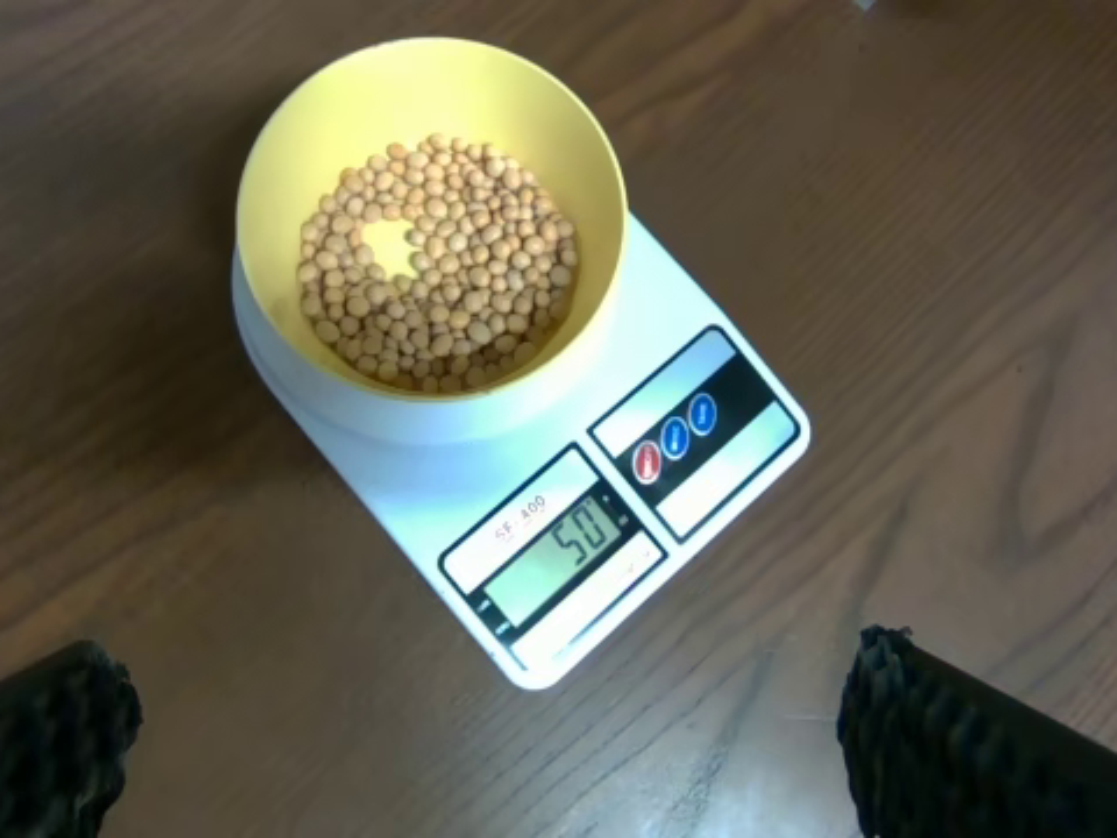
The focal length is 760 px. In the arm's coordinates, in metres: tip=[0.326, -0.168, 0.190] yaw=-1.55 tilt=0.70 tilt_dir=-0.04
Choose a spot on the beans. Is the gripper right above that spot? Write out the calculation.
Beans: at (466, 259)
Spot straight below the gripper: (465, 636)
Error right in the picture ≈ -0.002 m
Error up in the picture ≈ 0.128 m
Picture right, in the arm's axes = (cos(yaw), sin(yaw)) = (cos(-1.55), sin(-1.55)) = (0.021, -1.000)
Picture up, in the arm's axes = (-sin(yaw), cos(yaw)) = (1.000, 0.021)
Move = error right · picture right + error up · picture up = -0.002 · (0.021, -1.000) + 0.128 · (1.000, 0.021) = (0.128, 0.005) m
New position = tip + move = (0.326, -0.168) + (0.128, 0.005) = (0.454, -0.163) m
Distance to move = √(0.128² + 0.005²) = 0.128 m
Lined up (within 0.02 m)? 0.128 ≥ 0.02, so no
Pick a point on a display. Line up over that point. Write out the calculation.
Display: at (561, 541)
Spot straight below the gripper: (465, 636)
Error right in the picture ≈ 0.035 m
Error up in the picture ≈ 0.033 m
Picture right, in the arm's axes = (cos(yaw), sin(yaw)) = (cos(-1.55), sin(-1.55)) = (0.021, -1.000)
Picture up, in the arm's axes = (-sin(yaw), cos(yaw)) = (1.000, 0.021)
Move = error right · picture right + error up · picture up = 0.035 · (0.021, -1.000) + 0.033 · (1.000, 0.021) = (0.034, -0.034) m
New position = tip + move = (0.326, -0.168) + (0.034, -0.034) = (0.360, -0.202) m
Distance to move = √(0.034² + (-0.034)²) = 0.048 m
Lined up before the move (within 0.02 m)? 0.048 ≥ 0.02, so no
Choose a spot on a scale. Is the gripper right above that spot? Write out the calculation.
Scale: at (406, 476)
Spot straight below the gripper: (465, 636)
Error right in the picture ≈ -0.022 m
Error up in the picture ≈ 0.055 m
Picture right, in the arm's axes = (cos(yaw), sin(yaw)) = (cos(-1.55), sin(-1.55)) = (0.021, -1.000)
Picture up, in the arm's axes = (-sin(yaw), cos(yaw)) = (1.000, 0.021)
Move = error right · picture right + error up · picture up = -0.022 · (0.021, -1.000) + 0.055 · (1.000, 0.021) = (0.055, 0.023) m
New position = tip + move = (0.326, -0.168) + (0.055, 0.023) = (0.381, -0.145) m
Distance to move = √(0.055² + 0.023²) = 0.060 m
Lined up (within 0.02 m)? 0.060 ≥ 0.02, so no
